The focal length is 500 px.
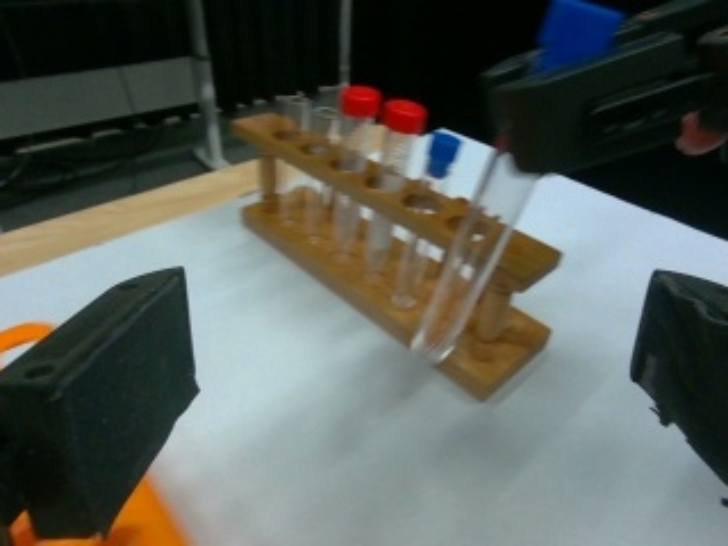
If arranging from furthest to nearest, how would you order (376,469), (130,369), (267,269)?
1. (267,269)
2. (376,469)
3. (130,369)

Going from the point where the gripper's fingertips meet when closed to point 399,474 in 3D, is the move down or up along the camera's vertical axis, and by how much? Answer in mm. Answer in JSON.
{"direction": "down", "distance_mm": 88}

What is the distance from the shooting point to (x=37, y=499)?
0.065m

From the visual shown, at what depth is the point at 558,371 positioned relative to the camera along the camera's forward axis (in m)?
0.290

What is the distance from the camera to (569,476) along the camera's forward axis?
236 millimetres

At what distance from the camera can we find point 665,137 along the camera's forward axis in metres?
0.115

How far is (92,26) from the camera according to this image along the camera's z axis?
5.530ft

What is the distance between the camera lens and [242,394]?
0.266 metres

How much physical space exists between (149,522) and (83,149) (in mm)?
2121

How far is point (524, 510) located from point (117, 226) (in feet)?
1.254

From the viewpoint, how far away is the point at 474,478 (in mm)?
233

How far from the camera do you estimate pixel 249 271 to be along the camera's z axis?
0.353 m

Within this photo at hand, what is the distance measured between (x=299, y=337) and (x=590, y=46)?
229 mm

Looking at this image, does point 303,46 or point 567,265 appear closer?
point 567,265

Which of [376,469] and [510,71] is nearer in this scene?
[510,71]

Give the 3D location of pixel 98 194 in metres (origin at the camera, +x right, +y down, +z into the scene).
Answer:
(-0.894, -0.265, 1.666)

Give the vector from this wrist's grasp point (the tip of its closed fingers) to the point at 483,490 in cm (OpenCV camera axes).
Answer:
(4.6, 9.4, 11.6)

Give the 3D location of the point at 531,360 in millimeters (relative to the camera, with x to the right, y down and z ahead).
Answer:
(101, 53, 297)

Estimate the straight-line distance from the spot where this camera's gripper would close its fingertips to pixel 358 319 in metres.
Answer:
0.207

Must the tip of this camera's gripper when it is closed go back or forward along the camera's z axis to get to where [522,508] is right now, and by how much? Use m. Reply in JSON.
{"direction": "forward", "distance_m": 0.110}

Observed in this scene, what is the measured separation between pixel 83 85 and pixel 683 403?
5.814 feet

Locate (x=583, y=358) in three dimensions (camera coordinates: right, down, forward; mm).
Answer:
(134, 52, 300)

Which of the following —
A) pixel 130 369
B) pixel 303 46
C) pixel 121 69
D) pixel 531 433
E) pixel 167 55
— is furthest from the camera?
pixel 303 46

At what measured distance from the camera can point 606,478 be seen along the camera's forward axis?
0.776 ft

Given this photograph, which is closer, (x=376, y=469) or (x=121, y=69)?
(x=376, y=469)

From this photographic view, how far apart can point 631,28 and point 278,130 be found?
247 mm

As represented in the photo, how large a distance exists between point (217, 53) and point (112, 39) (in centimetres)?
49.3
